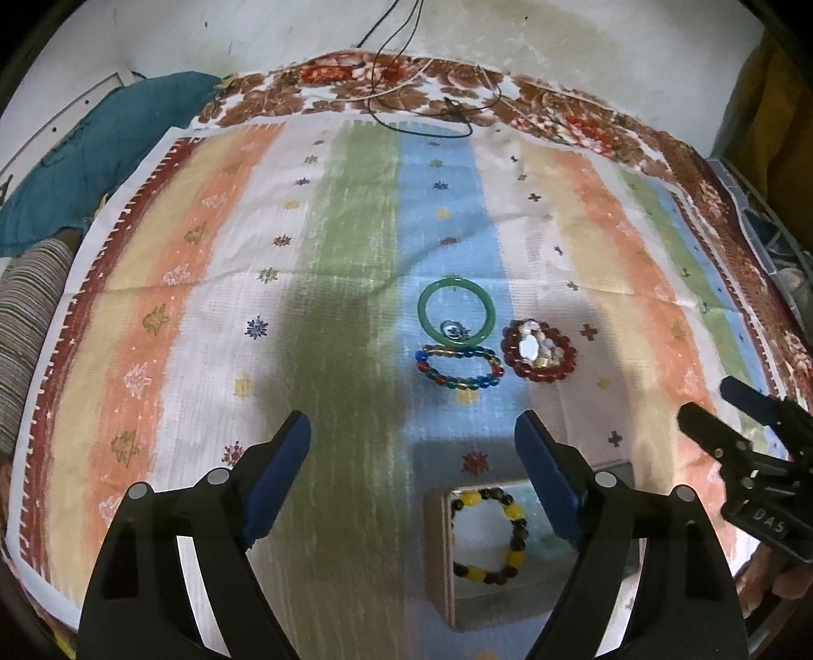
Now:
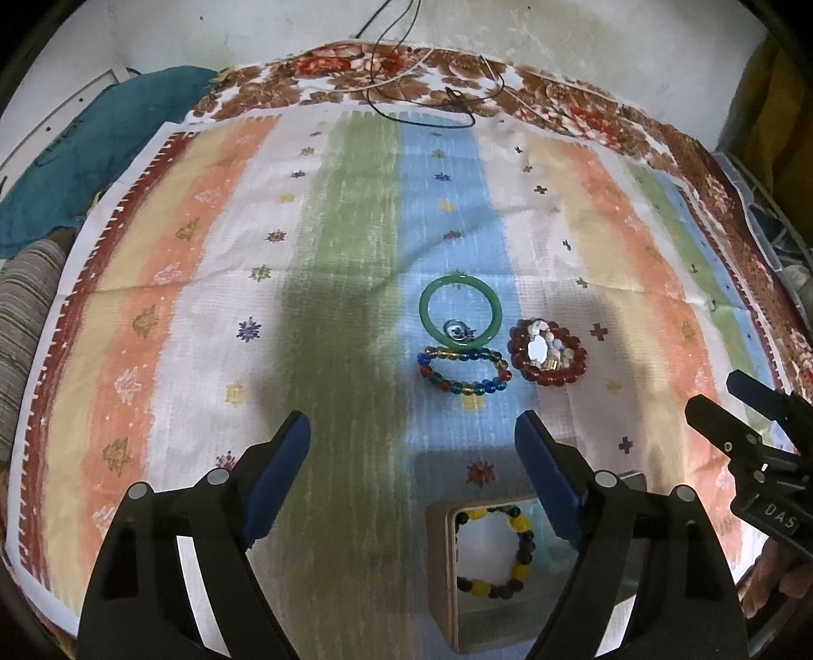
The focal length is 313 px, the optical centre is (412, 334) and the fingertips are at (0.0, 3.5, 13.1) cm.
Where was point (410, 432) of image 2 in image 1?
[408, 424]
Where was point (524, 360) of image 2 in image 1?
[516, 358]
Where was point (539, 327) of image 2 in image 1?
[530, 327]
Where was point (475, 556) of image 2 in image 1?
[471, 542]
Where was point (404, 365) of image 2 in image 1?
[403, 362]
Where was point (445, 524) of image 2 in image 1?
[441, 510]
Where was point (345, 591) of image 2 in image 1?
[345, 576]
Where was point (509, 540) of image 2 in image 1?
[503, 528]
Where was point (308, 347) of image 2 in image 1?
[312, 345]
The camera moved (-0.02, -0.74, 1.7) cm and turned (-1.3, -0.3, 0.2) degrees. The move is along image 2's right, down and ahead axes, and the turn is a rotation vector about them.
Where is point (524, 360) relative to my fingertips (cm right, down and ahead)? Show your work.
Same point in image 1: (516, 358)
Lens distortion: small
With the camera's turn undone = (516, 358) rotated by (1.3, 0.3, -0.2) degrees = (518, 351)
Disparity in y = 351 − 360 = -9 px, too small to triangulate
Depth by eye ≈ 25.7 cm
Right of the camera ≈ 9.7 cm
Down from the camera ≈ 2.2 cm
From the fingertips = (right, down, depth) − fingertips = (9.7, 2.2, 25.7) − (0.0, 3.5, 13.1) = (9.7, -1.3, 12.6) cm
Between the fingers? no
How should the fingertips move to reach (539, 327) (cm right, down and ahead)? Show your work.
Same point in image 1: (530, 327)
Lens distortion: small
With the camera's turn undone = (530, 327) rotated by (1.3, 0.3, -0.2) degrees = (532, 319)
Disparity in y = 319 − 327 = -8 px, too small to triangulate
Depth by eye ≈ 26.0 cm
Right of the camera ≈ 11.2 cm
Down from the camera ≈ -0.6 cm
From the fingertips = (right, down, depth) − fingertips = (11.2, -0.6, 26.0) − (0.0, 3.5, 13.1) = (11.2, -4.1, 12.9) cm
Between the fingers? no
